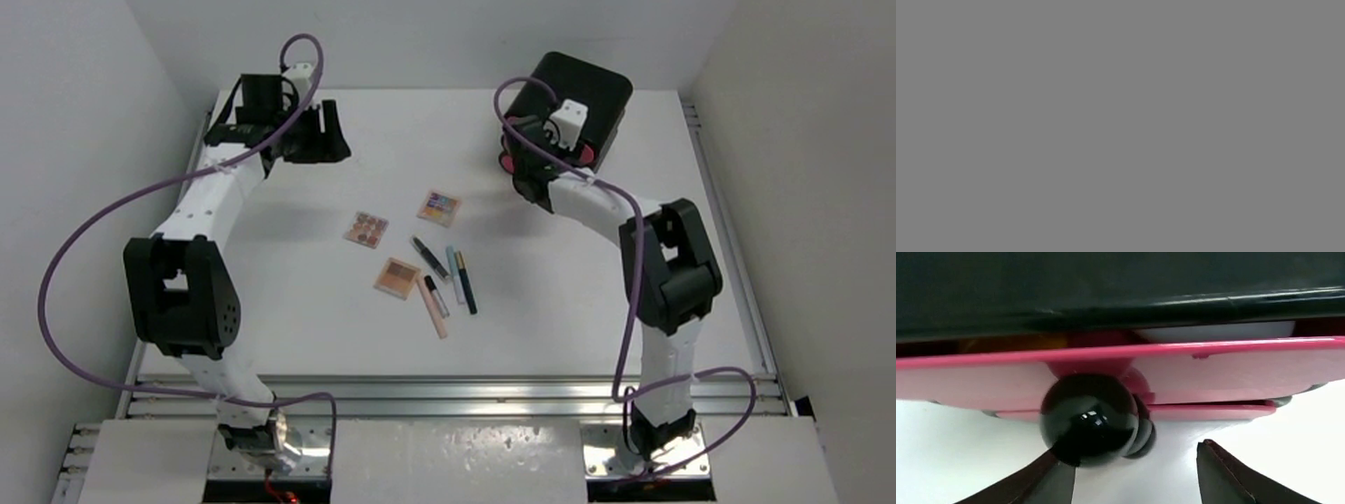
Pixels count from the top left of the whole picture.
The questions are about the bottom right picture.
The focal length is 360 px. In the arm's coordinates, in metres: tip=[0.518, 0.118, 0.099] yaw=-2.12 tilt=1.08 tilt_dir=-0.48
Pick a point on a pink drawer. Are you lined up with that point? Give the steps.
Pink drawer: pixel (1119, 367)
Going straight down, the gripper lands at: (1136, 446)
Offset right in the picture ≈ 0.003 m
Offset up in the picture ≈ 0.018 m
Picture right, in the arm's axes = (cos(yaw), sin(yaw)) = (cos(-2.12), sin(-2.12)) = (-0.522, -0.853)
Picture up, in the arm's axes = (-sin(yaw), cos(yaw)) = (0.853, -0.522)
Move = offset right × picture right + offset up × picture up = 0.003 × (-0.522, -0.853) + 0.018 × (0.853, -0.522) = (0.014, -0.012) m
New position = tip + move = (0.518, 0.118) + (0.014, -0.012) = (0.532, 0.106) m
Distance to move = √(0.014² + (-0.012)²) = 0.018 m
Lined up (within 0.02 m)? 0.018 < 0.02, so yes
